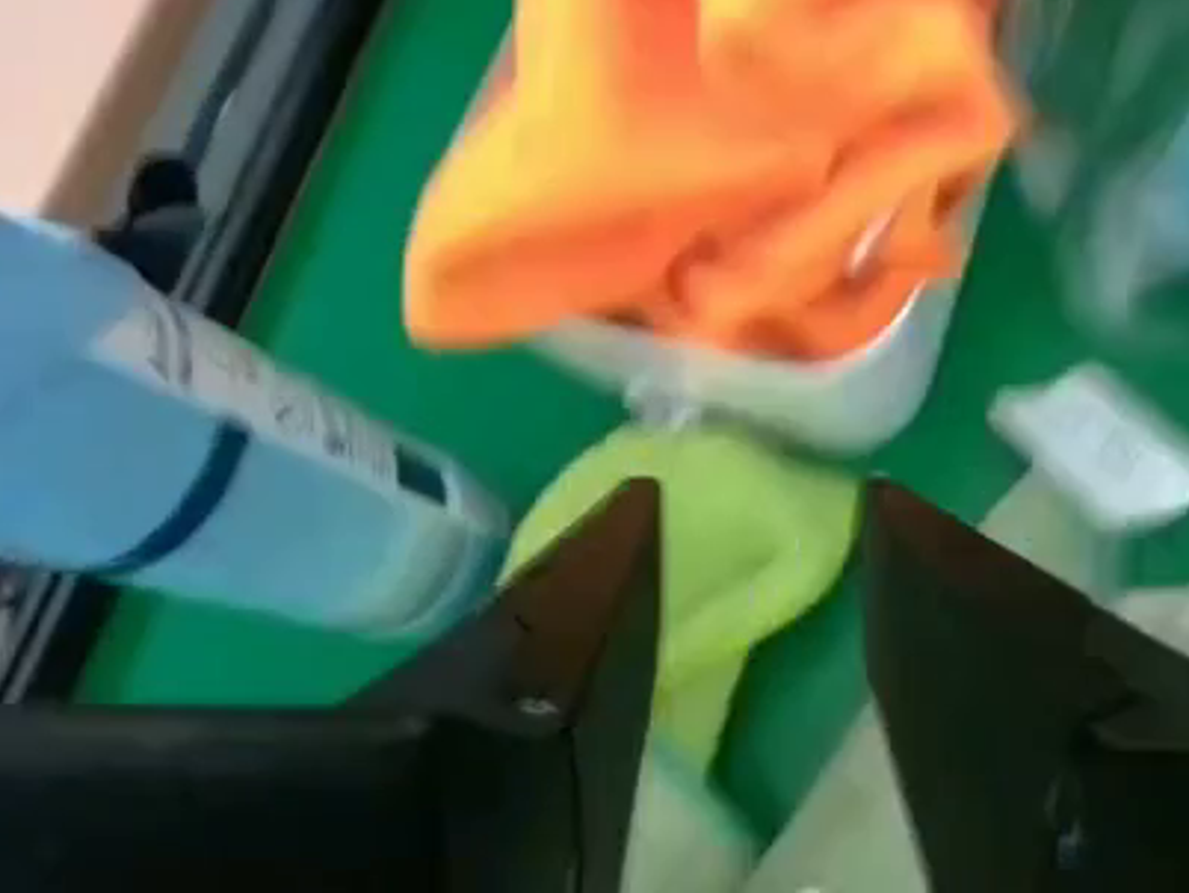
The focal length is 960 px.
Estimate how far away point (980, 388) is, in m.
0.28
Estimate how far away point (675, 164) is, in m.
0.21
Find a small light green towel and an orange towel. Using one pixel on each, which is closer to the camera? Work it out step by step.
Small light green towel: at (755, 507), depth ≈ 26.7 cm
Orange towel: at (734, 137), depth ≈ 21.5 cm
Depths: 21.5 < 26.7
Closer: orange towel
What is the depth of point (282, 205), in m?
0.41
